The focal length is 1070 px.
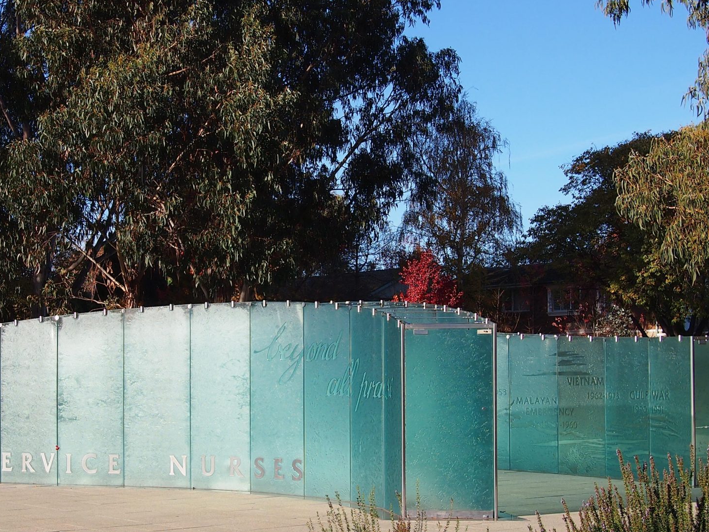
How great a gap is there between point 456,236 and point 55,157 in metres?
23.6

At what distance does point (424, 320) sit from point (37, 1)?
17923 millimetres

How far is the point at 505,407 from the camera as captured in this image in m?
16.7

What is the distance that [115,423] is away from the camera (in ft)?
50.3

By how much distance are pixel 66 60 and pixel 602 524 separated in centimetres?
2185

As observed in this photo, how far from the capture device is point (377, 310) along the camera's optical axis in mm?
12908

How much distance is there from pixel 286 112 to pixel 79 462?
41.2ft

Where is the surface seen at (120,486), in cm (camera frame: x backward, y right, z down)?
(-1512, -337, 316)

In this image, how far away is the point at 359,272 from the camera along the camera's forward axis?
4539cm

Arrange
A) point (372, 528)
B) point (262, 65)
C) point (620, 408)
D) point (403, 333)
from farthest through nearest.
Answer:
point (262, 65)
point (620, 408)
point (403, 333)
point (372, 528)

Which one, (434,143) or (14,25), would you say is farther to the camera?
(434,143)

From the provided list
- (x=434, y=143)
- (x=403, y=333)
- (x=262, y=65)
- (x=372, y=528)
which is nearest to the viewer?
(x=372, y=528)

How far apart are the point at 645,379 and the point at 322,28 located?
1805 cm

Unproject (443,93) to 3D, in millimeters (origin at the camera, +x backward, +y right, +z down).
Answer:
(-34660, 2797, -5446)

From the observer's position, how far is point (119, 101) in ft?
79.5

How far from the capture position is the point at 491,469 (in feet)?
38.6

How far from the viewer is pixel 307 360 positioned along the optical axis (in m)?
14.0

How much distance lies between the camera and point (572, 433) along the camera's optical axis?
15759 mm

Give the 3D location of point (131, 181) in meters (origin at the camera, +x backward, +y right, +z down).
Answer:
(-25.17, -5.26, -2.00)

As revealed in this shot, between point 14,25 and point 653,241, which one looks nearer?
point 653,241

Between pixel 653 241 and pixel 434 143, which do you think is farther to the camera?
pixel 434 143

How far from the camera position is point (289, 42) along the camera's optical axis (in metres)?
30.0

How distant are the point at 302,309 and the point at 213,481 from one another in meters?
2.74
